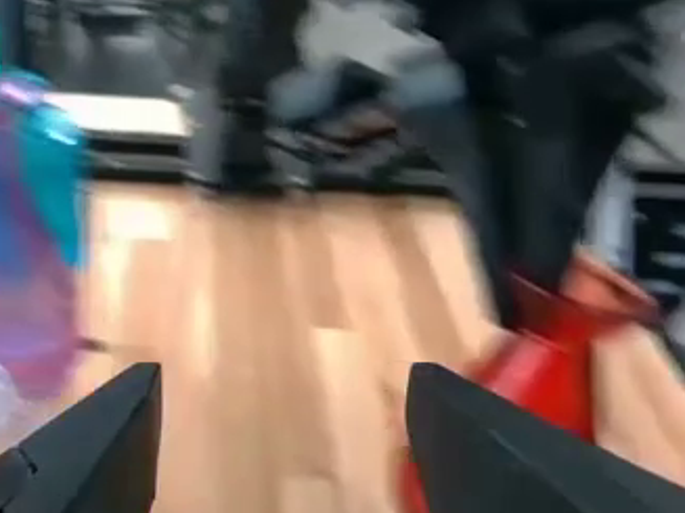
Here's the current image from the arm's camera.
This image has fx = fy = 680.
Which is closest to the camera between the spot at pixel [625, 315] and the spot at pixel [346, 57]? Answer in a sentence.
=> The spot at pixel [625, 315] is closer to the camera.
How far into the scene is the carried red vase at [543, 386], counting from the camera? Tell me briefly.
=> Around 22 cm.
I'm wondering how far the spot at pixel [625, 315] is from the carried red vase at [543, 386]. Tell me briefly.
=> About 3 cm.
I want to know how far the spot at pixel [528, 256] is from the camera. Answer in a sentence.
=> It's roughly 22 cm from the lens.
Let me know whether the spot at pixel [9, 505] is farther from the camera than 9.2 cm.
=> no
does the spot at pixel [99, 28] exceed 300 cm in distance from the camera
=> no
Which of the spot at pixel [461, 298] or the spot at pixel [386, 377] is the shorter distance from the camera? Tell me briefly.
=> The spot at pixel [386, 377], by the look of it.
